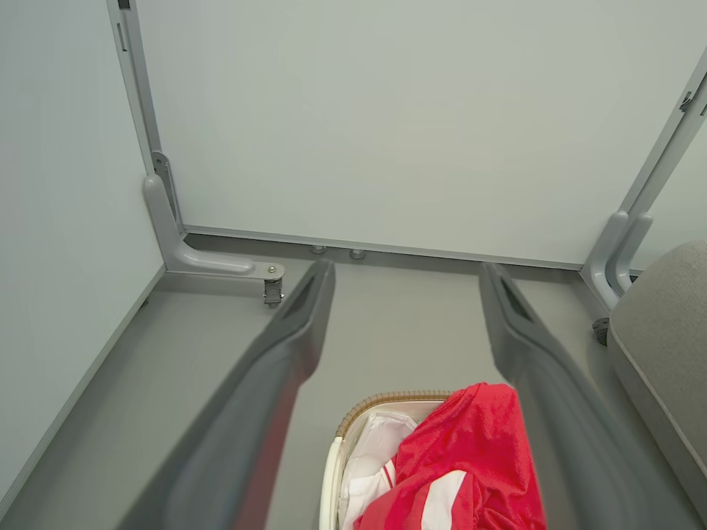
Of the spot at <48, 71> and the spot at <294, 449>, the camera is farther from the spot at <294, 449>.
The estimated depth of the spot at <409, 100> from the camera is 68.3 centimetres.
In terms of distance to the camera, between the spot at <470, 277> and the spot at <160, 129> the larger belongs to the spot at <470, 277>.
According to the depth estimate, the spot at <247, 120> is 73.3 centimetres from the camera.
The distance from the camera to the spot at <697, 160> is 68.8 centimetres.
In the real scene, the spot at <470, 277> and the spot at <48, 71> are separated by 86.1 centimetres, point to point.
